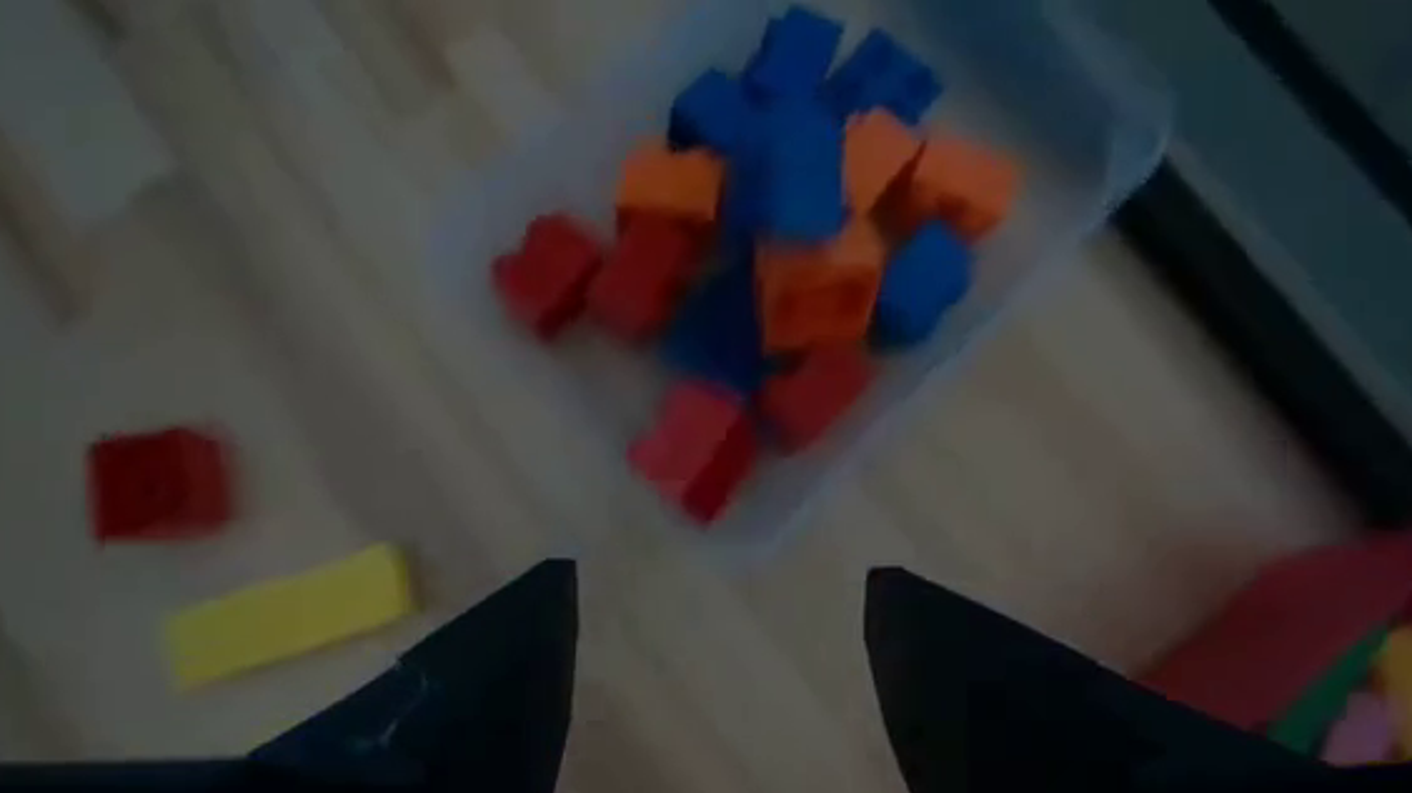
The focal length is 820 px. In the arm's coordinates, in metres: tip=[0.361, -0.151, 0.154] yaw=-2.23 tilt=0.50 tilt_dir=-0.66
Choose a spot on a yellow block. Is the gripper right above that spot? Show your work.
Yellow block: pixel (276, 621)
Spot straight below the gripper: (685, 583)
Error right in the picture ≈ -0.126 m
Error up in the picture ≈ -0.013 m
Picture right, in the arm's axes = (cos(yaw), sin(yaw)) = (cos(-2.23), sin(-2.23)) = (-0.612, -0.790)
Picture up, in the arm's axes = (-sin(yaw), cos(yaw)) = (0.790, -0.612)
Move = error right × picture right + error up × picture up = -0.126 × (-0.612, -0.790) + (-0.013) × (0.790, -0.612) = (0.067, 0.107) m
New position = tip + move = (0.361, -0.151) + (0.067, 0.107) = (0.428, -0.044) m
Distance to move = √(0.067² + 0.107²) = 0.126 m
Lined up (within 0.02 m)? 0.126 ≥ 0.02, so no
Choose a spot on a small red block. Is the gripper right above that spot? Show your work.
Small red block: pixel (158, 474)
Spot straight below the gripper: (685, 583)
Error right in the picture ≈ -0.160 m
Error up in the picture ≈ 0.032 m
Picture right, in the arm's axes = (cos(yaw), sin(yaw)) = (cos(-2.23), sin(-2.23)) = (-0.612, -0.790)
Picture up, in the arm's axes = (-sin(yaw), cos(yaw)) = (0.790, -0.612)
Move = error right × picture right + error up × picture up = -0.160 × (-0.612, -0.790) + 0.032 × (0.790, -0.612) = (0.123, 0.107) m
New position = tip + move = (0.361, -0.151) + (0.123, 0.107) = (0.484, -0.044) m
Distance to move = √(0.123² + 0.107²) = 0.163 m
Lined up (within 0.02 m)? 0.163 ≥ 0.02, so no
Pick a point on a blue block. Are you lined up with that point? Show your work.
Blue block: pixel (922, 286)
Spot straight below the gripper: (685, 583)
Error right in the picture ≈ 0.072 m
Error up in the picture ≈ 0.091 m
Picture right, in the arm's axes = (cos(yaw), sin(yaw)) = (cos(-2.23), sin(-2.23)) = (-0.612, -0.790)
Picture up, in the arm's axes = (-sin(yaw), cos(yaw)) = (0.790, -0.612)
Move = error right × picture right + error up × picture up = 0.072 × (-0.612, -0.790) + 0.091 × (0.790, -0.612) = (0.028, -0.113) m
New position = tip + move = (0.361, -0.151) + (0.028, -0.113) = (0.389, -0.264) m
Distance to move = √(0.028² + (-0.113)²) = 0.116 m
Lined up (within 0.02 m)? 0.116 ≥ 0.02, so no
